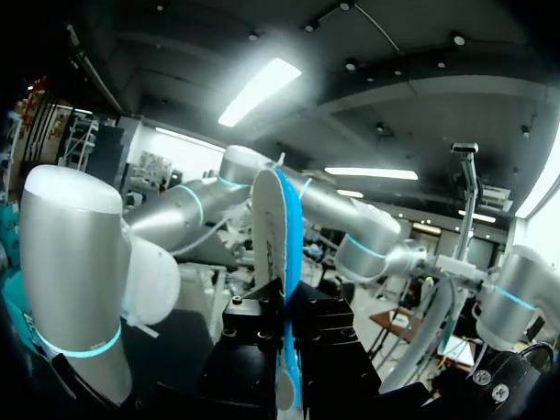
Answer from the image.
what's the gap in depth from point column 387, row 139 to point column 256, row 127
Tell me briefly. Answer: My estimate is 1.17 metres.
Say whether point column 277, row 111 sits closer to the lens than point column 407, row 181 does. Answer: Yep
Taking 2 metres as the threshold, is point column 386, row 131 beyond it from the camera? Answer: Yep
